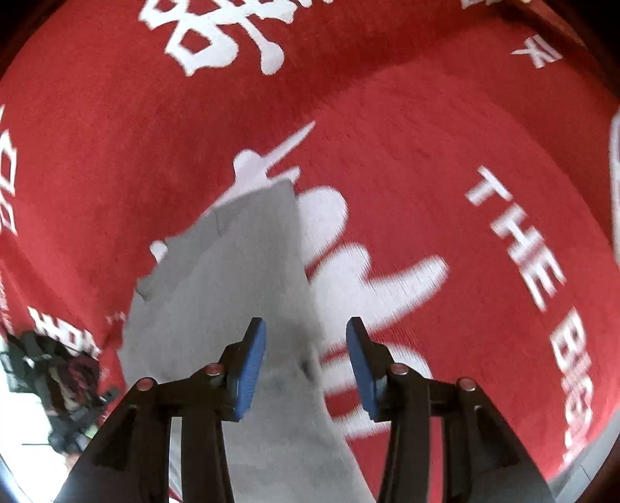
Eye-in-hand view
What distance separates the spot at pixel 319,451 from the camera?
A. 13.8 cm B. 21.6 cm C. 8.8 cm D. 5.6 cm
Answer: A
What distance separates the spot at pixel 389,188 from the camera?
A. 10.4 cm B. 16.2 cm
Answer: B
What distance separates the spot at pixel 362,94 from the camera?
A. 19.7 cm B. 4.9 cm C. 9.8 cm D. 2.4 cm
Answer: A
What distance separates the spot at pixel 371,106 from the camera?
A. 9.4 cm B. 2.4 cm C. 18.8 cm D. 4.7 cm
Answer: C
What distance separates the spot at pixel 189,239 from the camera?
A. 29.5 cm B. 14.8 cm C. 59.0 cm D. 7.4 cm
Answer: A
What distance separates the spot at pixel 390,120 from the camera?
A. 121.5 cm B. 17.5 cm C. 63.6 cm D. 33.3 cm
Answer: B
